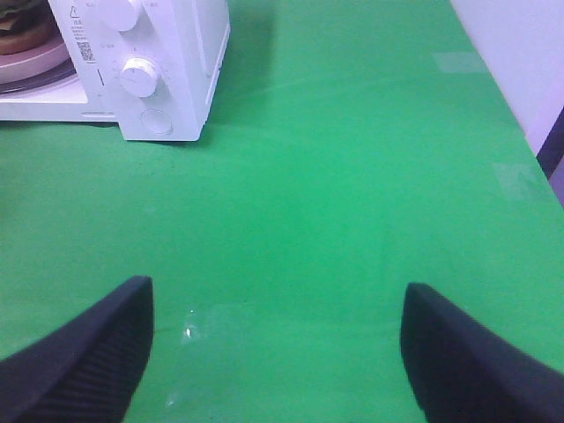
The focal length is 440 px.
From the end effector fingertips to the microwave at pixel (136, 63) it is 39.1 centimeters.
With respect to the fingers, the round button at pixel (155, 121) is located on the left.
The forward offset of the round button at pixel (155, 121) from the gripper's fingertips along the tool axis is 40.4 centimeters.
